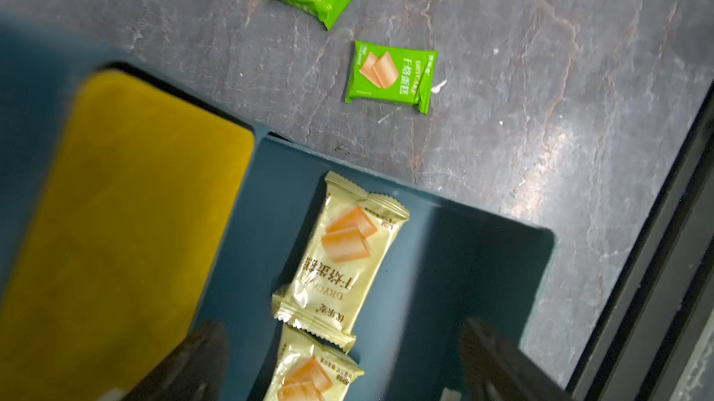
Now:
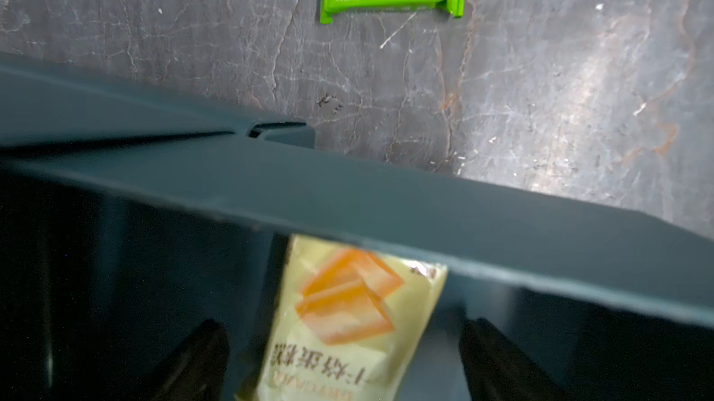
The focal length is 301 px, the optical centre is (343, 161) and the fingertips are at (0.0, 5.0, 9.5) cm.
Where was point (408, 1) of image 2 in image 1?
[397, 100]
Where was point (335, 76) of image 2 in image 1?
[348, 134]
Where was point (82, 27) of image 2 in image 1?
[183, 73]
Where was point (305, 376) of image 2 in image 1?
[318, 281]
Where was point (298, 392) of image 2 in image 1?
[313, 290]
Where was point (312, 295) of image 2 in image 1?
[330, 232]
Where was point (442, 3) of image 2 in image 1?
[416, 105]
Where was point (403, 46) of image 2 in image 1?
[392, 124]
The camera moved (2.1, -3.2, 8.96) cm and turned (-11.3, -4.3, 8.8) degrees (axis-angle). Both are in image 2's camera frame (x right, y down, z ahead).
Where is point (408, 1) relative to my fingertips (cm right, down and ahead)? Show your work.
Same point in image 1: (397, 100)
Lens distortion: small, but non-square pixels can throw off triangulation
Depth ≈ 14.5 cm
Right of the camera ≈ 3.1 cm
Down from the camera ≈ -7.2 cm
From the fingertips = (right, down, depth) - fingertips = (3.1, -7.2, 14.5) - (0.0, 5.0, 9.5) = (3.1, -12.2, 5.0) cm
Between the fingers? no
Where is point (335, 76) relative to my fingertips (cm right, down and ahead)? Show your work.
Same point in image 1: (348, 134)
Lens distortion: small
Without the rotation = (348, 134) rotated by (11.3, 4.3, -8.8) degrees = (362, 70)
Parallax in x = 362 - 335 = 27 px
Pixels from centre = 362 - 343 = 19 px
Depth = (focal length · move right - pixels from centre · move ahead) / parallax = (301 · 2.1 - 19 · 8.96) / 27 = (632.1 - 170.24) / 27 = 461.86 / 27 = 17.1 cm
Right of the camera ≈ -0.4 cm
Down from the camera ≈ -4.6 cm
From the fingertips = (right, down, depth) - fingertips = (-0.4, -4.6, 17.1) - (0.0, 5.0, 9.5) = (-0.4, -9.6, 7.6) cm
Between the fingers? no
